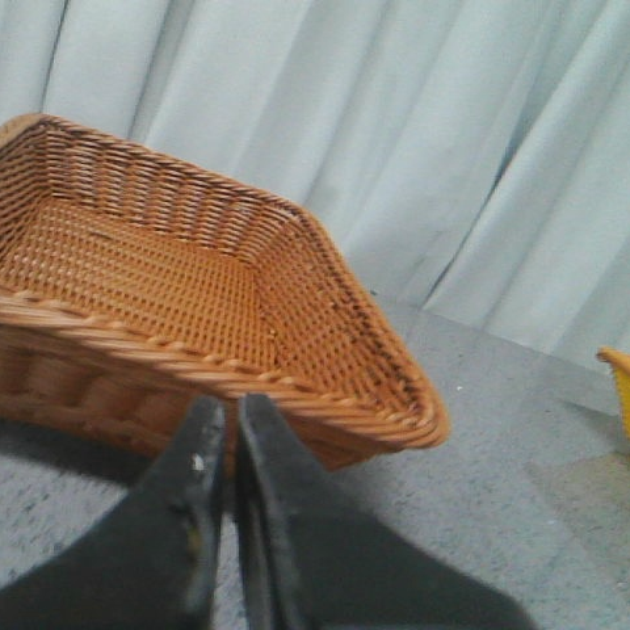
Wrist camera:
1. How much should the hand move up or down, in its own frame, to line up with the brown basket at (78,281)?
54 mm down
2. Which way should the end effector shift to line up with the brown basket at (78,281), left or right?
left
